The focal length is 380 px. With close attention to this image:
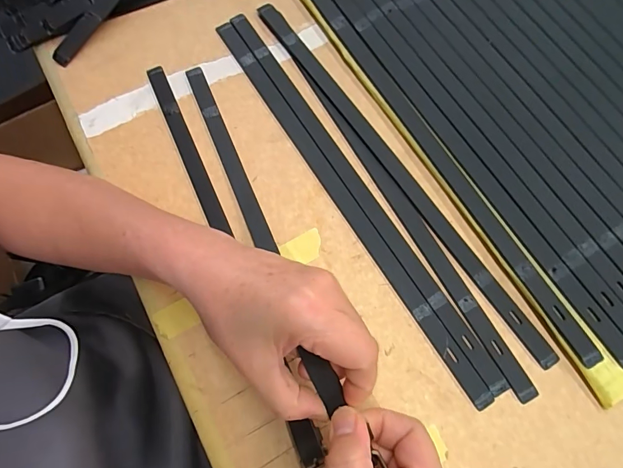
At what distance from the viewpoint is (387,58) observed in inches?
14.29

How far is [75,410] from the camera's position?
0.224m

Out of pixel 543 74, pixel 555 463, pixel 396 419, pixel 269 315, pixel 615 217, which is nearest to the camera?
pixel 269 315

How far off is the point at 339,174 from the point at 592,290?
0.722ft

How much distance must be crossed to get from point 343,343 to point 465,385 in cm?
14.3

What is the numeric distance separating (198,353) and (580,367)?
0.946 feet

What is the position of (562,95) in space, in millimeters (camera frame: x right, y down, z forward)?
(234, -130, 355)

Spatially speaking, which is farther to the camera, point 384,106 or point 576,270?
point 384,106

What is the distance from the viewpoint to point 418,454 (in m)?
0.209

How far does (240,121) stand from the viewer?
1.151ft

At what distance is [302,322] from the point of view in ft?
0.640

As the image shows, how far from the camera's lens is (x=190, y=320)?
0.300 metres

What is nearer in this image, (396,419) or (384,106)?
(396,419)

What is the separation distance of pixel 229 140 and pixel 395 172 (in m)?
0.150

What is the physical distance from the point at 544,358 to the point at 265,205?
25.1 cm

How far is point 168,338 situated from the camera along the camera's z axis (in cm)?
29.7

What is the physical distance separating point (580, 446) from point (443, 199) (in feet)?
0.689

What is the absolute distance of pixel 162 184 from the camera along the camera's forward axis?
336mm

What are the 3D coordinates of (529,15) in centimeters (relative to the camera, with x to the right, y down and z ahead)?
(21.7, -21.7, 38.1)

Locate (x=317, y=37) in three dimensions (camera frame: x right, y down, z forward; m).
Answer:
(0.006, -0.191, 0.377)

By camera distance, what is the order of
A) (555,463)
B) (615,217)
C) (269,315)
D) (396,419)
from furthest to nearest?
1. (615,217)
2. (555,463)
3. (396,419)
4. (269,315)

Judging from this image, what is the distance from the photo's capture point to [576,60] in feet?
1.194
